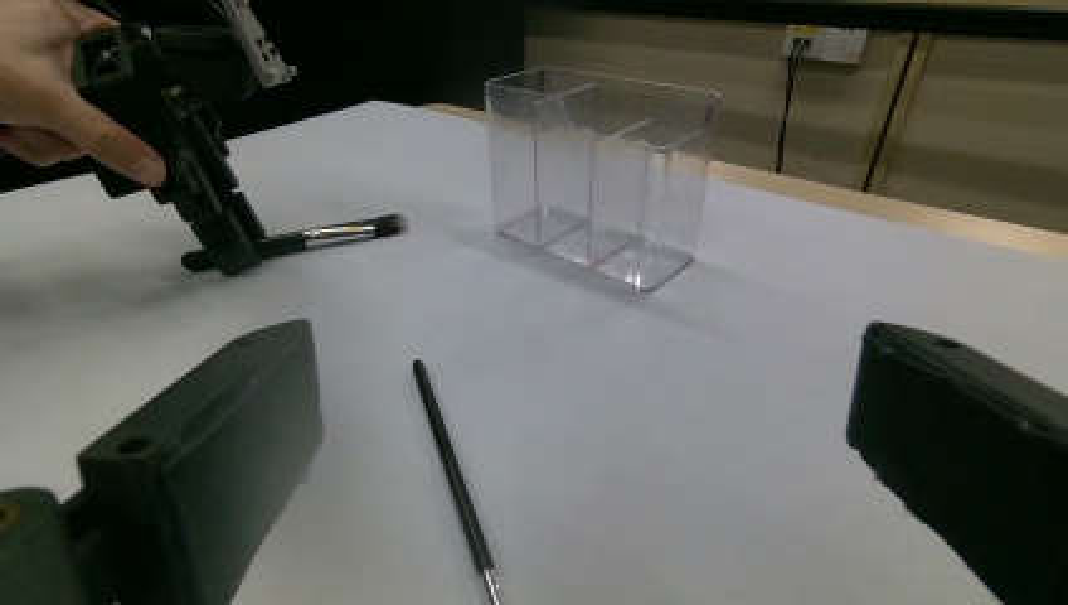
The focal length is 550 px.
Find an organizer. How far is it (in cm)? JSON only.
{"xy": [598, 137], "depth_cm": 28.5}
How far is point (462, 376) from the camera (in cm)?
25.8
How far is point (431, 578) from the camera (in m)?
0.177
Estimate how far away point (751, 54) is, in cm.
136.2
